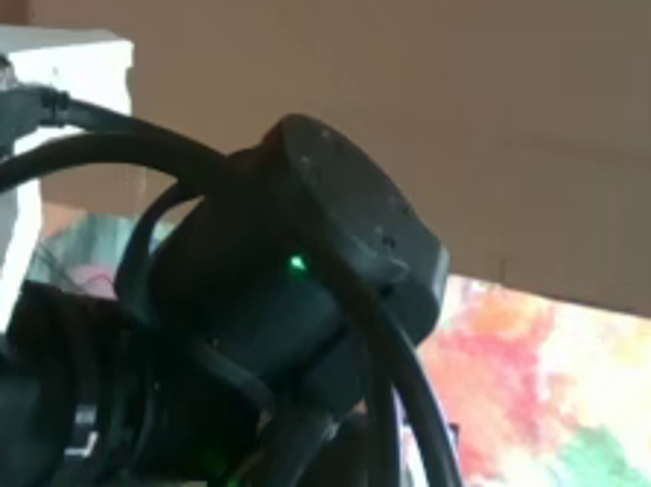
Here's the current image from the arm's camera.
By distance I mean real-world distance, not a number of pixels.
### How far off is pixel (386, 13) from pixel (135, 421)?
Roughly 22.6 inches.

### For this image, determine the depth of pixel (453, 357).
Estimated at 101.6 inches.

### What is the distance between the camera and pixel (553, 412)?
Pixel (553, 412) sits about 102.1 inches away.

